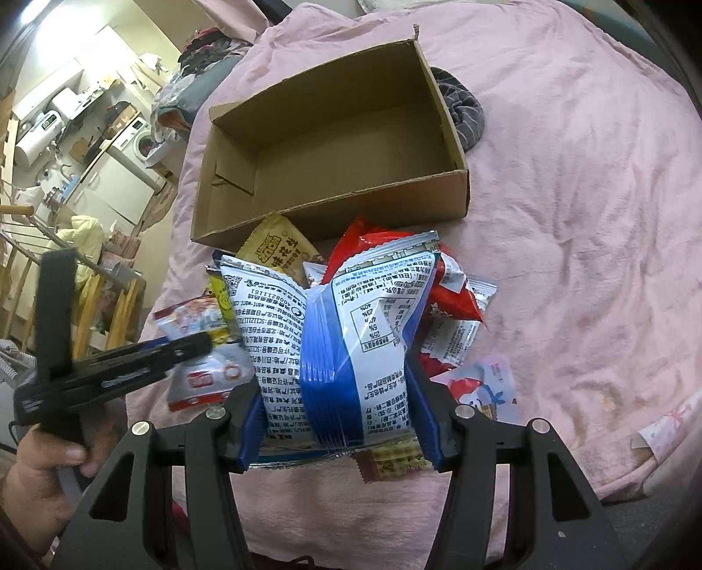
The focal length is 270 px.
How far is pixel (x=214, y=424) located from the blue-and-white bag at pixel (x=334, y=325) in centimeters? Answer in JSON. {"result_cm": 5.4}
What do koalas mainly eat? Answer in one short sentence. Koalas mainly eat eucalyptus leaves.
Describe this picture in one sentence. A black gripper holds a crinkled, printed packet above a bed with a pink cover, where more colourful packets lie beside an open cardboard box.
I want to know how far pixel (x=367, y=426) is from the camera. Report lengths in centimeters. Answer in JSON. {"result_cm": 8.8}
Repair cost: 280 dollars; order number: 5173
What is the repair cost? 280 dollars
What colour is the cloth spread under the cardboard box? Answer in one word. Pink
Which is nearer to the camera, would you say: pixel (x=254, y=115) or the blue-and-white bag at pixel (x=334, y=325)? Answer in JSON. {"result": "blue-and-white bag at pixel (x=334, y=325)"}
